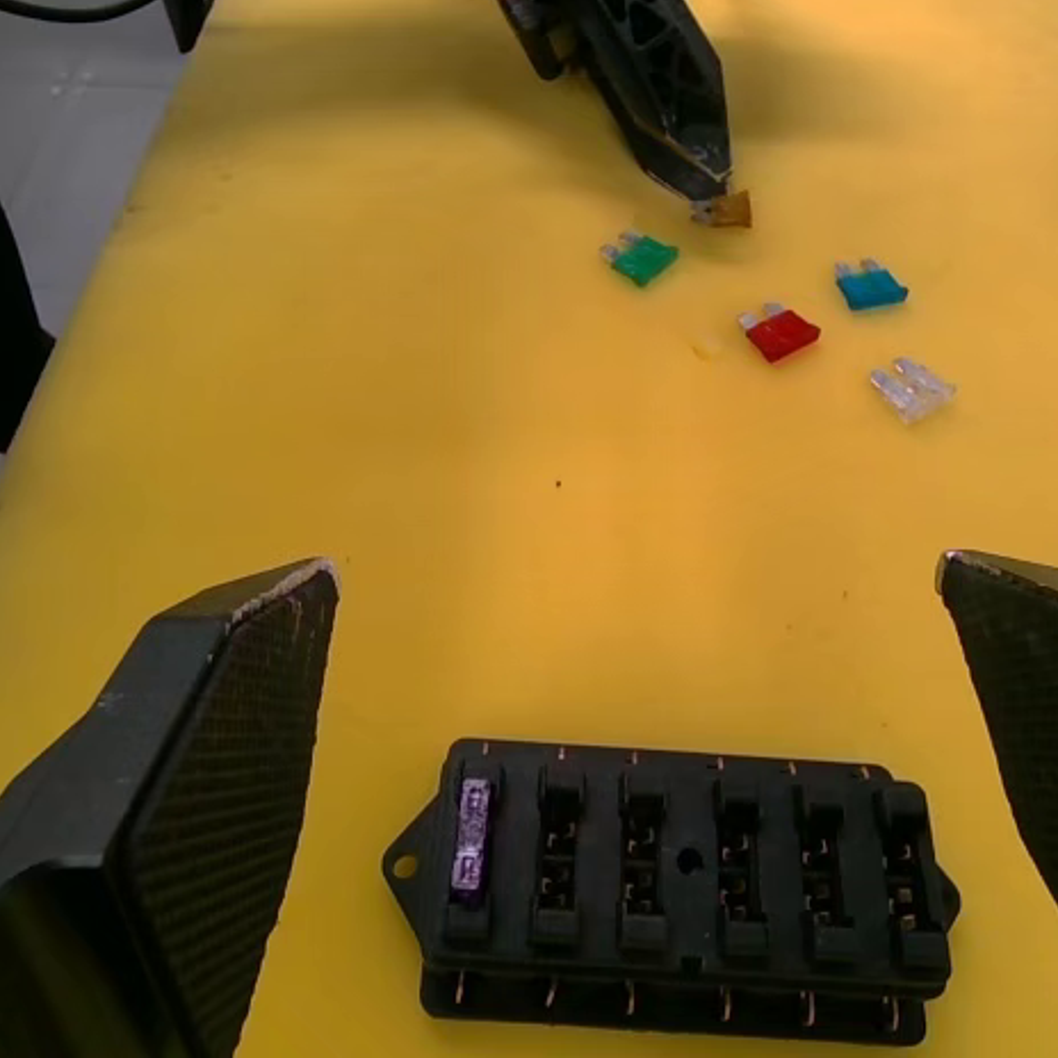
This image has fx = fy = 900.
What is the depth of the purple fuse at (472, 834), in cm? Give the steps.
Real span ≈ 2.0 cm
Endpoints: (465, 902), (478, 779)
Span in the image = √((478 - 465)² + (902 - 779)²) = 124 px
Distance = focal length × real span / span in the image = 900 × 2.0 / 124 = 14.5 cm
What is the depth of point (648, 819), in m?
0.158
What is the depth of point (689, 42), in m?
0.265
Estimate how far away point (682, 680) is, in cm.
19.9
